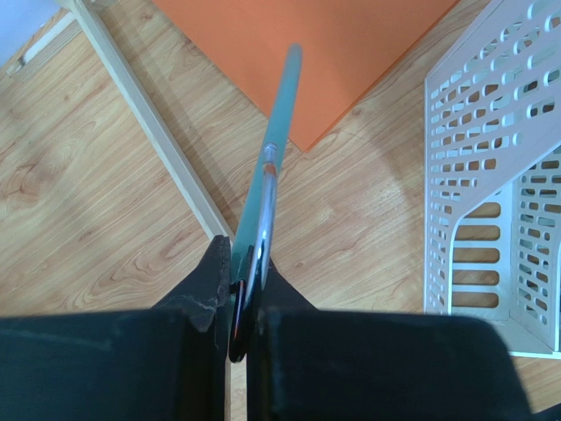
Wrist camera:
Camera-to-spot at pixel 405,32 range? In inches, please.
15.8 inches
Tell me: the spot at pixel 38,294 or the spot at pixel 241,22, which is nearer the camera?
the spot at pixel 241,22
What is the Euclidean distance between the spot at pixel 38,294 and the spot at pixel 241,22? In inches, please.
17.8 inches
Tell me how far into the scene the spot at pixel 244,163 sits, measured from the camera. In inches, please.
17.6 inches
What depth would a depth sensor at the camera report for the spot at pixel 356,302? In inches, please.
17.4 inches
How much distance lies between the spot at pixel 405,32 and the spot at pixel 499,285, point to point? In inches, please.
11.1 inches
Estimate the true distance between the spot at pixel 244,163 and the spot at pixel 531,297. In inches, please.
12.4 inches
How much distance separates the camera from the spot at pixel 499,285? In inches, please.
16.2 inches
